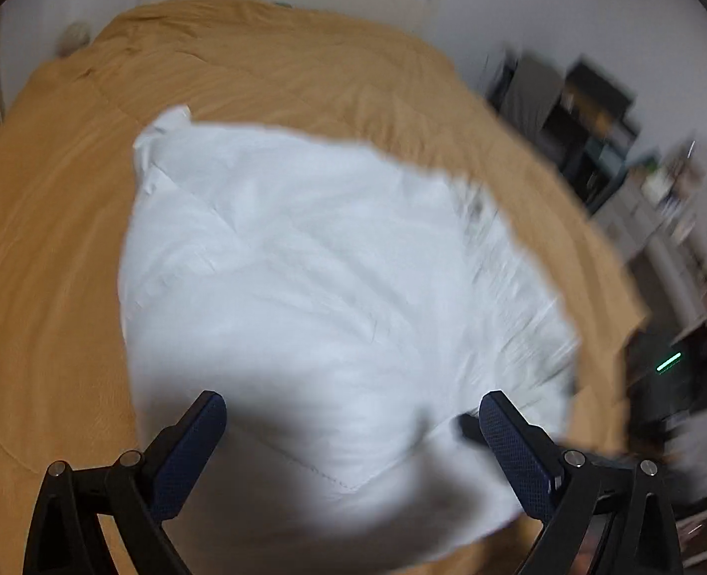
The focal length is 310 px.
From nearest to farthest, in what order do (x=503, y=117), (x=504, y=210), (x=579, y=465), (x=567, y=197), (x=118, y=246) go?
1. (x=579, y=465)
2. (x=118, y=246)
3. (x=504, y=210)
4. (x=567, y=197)
5. (x=503, y=117)

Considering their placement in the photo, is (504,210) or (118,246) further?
(504,210)

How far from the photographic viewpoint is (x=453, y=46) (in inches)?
52.37

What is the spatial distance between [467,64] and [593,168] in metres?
0.974

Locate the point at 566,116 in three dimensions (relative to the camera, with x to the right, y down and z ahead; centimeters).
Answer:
(124.8, -102.7, 127.4)

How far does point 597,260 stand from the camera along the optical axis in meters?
0.522

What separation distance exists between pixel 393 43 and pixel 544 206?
0.939 metres

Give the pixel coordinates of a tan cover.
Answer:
(39, 269)

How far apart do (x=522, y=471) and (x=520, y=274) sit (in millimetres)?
294

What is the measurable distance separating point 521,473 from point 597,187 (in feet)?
6.000

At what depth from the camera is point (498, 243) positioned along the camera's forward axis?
338 millimetres

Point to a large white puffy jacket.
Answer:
(319, 288)

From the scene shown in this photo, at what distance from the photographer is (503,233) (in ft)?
1.158

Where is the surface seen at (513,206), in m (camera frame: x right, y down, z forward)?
(0.294, -0.153, 0.502)

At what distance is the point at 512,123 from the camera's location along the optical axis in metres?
1.425

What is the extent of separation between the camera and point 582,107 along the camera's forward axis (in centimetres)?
119.4

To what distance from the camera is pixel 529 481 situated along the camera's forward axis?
0.066 metres

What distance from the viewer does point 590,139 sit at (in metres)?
1.178

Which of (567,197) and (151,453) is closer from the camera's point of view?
(151,453)
